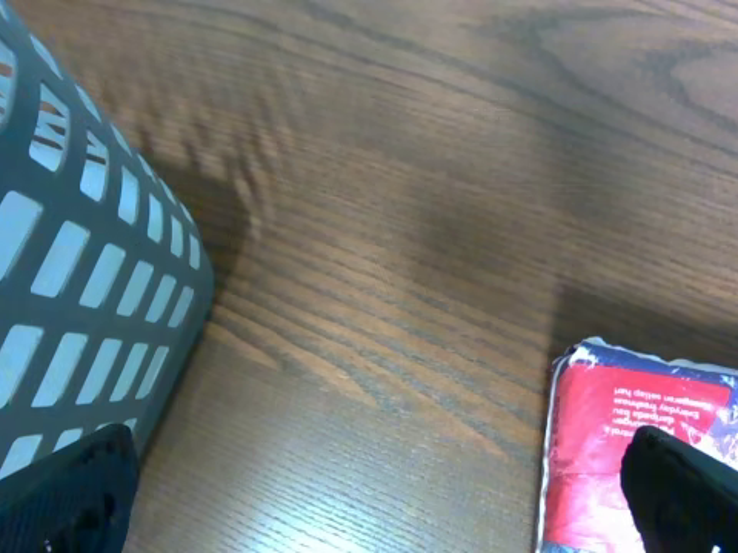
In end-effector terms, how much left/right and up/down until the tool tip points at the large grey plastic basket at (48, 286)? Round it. 10 cm to the left, then 0 cm up
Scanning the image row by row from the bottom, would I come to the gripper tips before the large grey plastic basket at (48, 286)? Yes
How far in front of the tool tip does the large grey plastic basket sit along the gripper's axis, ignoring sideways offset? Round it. Roughly 6 cm
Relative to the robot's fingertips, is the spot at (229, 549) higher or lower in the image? Lower
